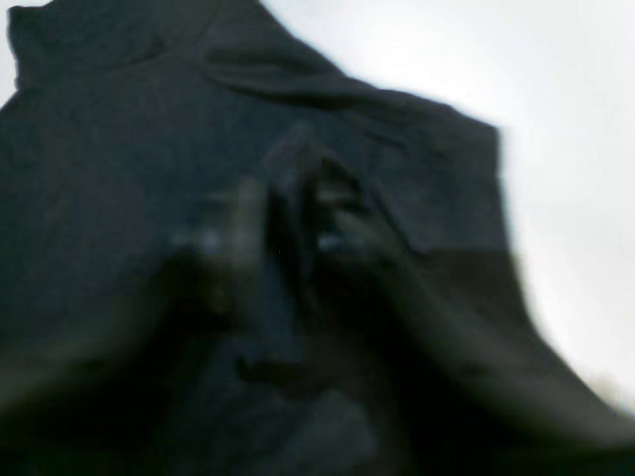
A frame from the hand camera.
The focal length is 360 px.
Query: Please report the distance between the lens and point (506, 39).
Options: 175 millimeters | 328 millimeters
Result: 175 millimeters
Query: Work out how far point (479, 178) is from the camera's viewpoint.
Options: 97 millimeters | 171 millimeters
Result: 171 millimeters
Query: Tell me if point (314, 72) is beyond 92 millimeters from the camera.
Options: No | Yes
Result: Yes
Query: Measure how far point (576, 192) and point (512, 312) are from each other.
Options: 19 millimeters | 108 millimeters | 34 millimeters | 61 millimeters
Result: 61 millimeters
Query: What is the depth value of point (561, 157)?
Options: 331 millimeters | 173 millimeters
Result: 173 millimeters
